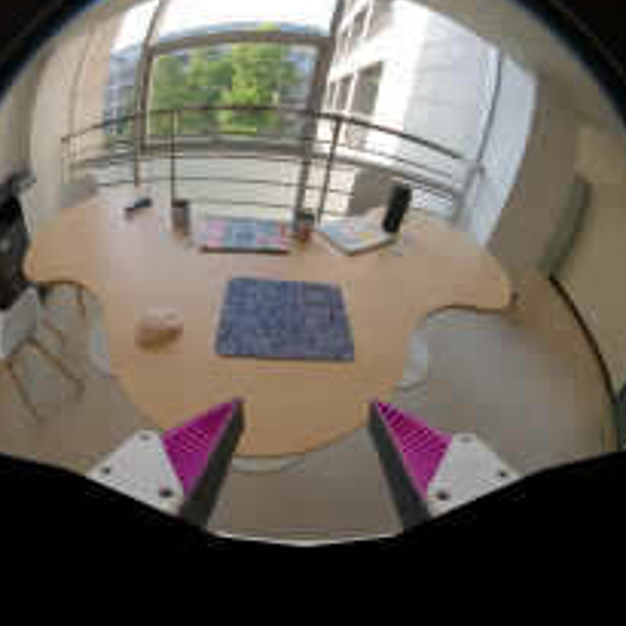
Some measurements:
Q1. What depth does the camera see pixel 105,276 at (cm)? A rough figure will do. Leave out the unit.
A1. 60

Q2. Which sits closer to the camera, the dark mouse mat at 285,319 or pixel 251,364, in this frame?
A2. pixel 251,364

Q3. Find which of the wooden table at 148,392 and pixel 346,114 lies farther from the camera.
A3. pixel 346,114

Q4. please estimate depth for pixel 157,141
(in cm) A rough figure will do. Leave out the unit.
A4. 164

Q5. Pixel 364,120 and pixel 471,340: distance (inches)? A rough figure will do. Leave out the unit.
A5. 75

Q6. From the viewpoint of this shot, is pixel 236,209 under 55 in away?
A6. No.

